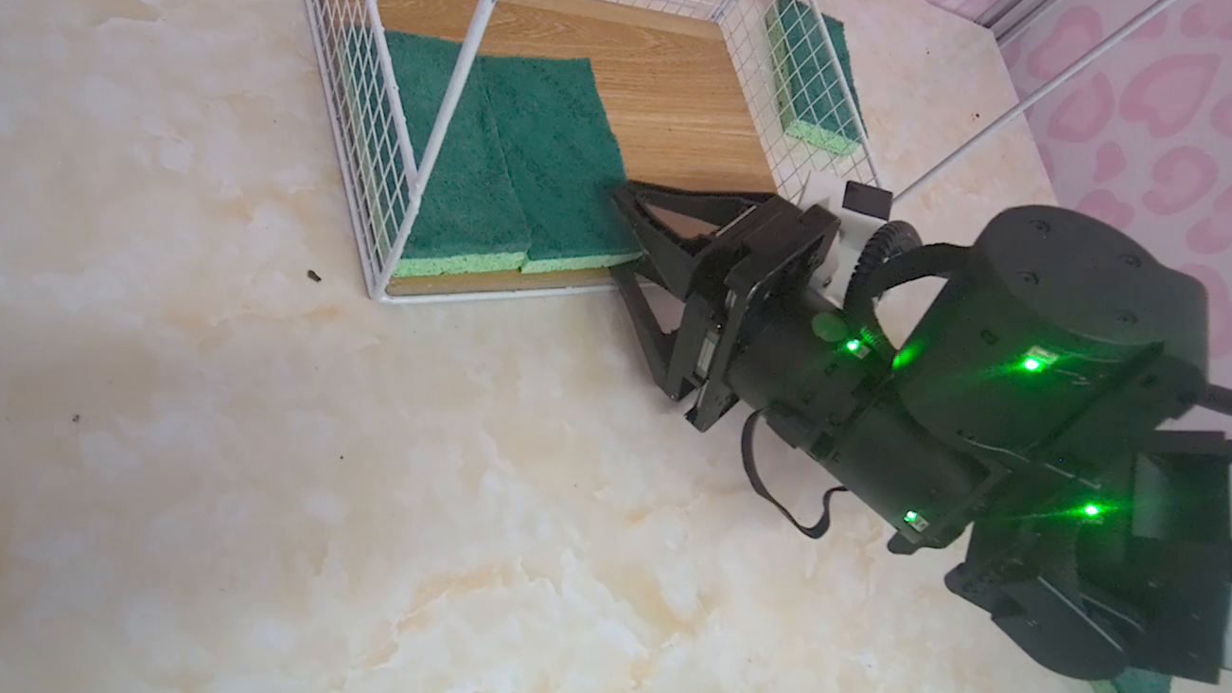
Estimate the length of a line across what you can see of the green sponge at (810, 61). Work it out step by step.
Real size ≈ 11.5 cm
Endpoints: (801, 2), (825, 151)
Size in pixels = sqrt((825 - 801)^2 + (151 - 2)^2) = 151 px
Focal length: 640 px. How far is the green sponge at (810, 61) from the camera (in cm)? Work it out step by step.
Distance = focal length * real size / size in pixels = 640 * 11.5 / 151 = 48.7 cm
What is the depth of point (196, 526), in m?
0.249
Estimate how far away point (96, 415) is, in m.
0.245
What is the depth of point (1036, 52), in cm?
72.7
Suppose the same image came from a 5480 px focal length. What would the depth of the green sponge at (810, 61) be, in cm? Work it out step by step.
Distance = focal length * real size / size in pixels = 5480 * 11.5 / 151 = 417.4 cm
